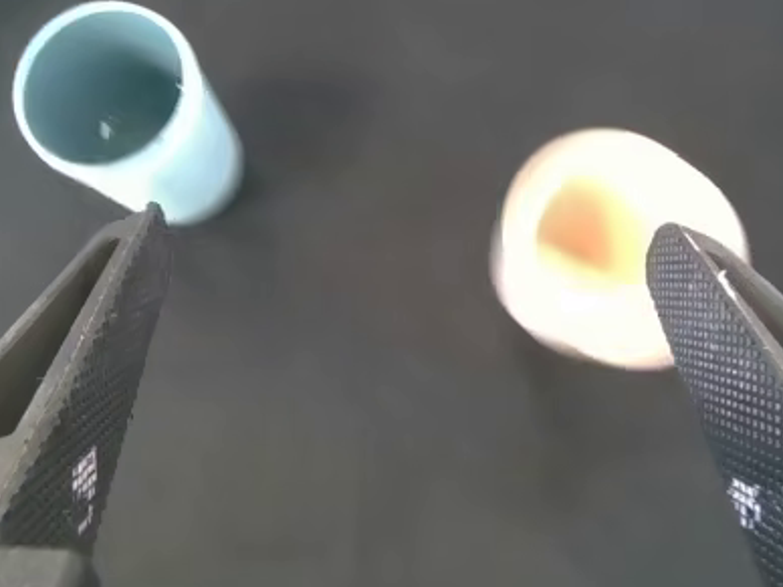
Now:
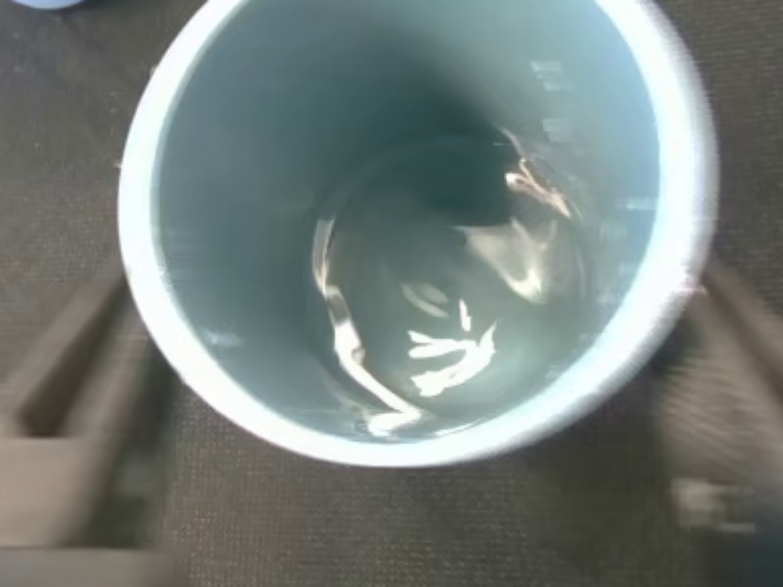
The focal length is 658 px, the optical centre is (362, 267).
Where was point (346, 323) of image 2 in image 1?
hidden
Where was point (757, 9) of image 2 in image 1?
[286, 0]
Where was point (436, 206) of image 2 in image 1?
[133, 113]
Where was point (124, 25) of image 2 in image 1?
out of view
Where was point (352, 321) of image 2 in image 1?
hidden
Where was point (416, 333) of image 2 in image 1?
hidden
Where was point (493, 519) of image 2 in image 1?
[197, 260]
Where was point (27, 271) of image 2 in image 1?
out of view
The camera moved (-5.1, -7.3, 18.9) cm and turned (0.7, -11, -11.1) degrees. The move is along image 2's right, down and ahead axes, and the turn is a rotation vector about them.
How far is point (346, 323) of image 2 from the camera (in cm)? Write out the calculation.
Match in image 1: hidden, so can't triangulate
Estimated depth: about 15.0 cm
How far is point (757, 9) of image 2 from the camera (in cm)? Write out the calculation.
Match in image 1: (286, 0)
Lens distortion: small
Without the rotation = (286, 0) rotated by (-0.7, 11, 11.1) degrees = (464, 11)
Disparity in x = 464 - 757 = -293 px
Pixels from centre = 464 - 362 = 102 px
Depth = (focal length * move right - pixels from centre * move ahead) / disparity = (658 * (-5.1) - 102 * 18.9) / (-293) = (-3355.8 - 1927.8) / (-293) = -5283.6 / (-293) = 18.0 cm
